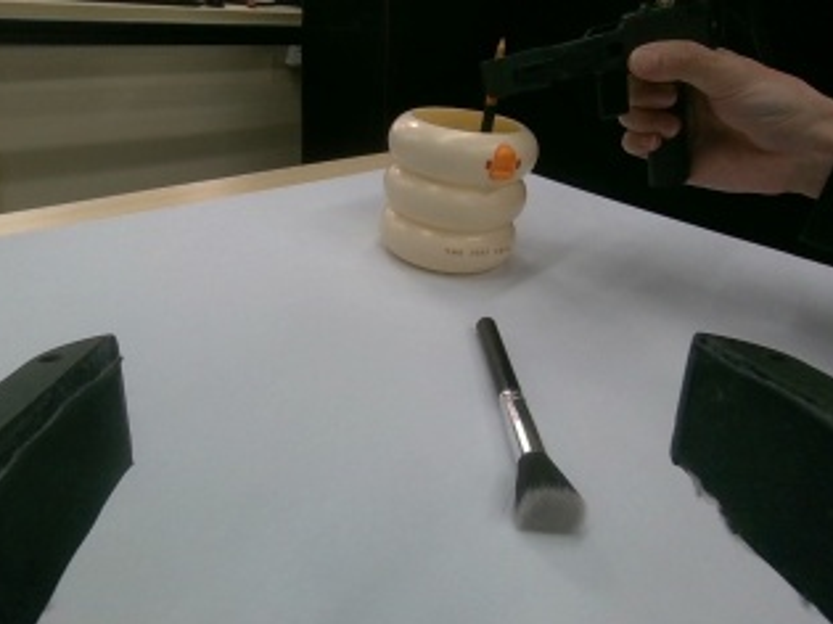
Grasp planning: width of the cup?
9.7 cm.
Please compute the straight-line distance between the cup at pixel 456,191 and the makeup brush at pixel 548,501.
22.1 cm.
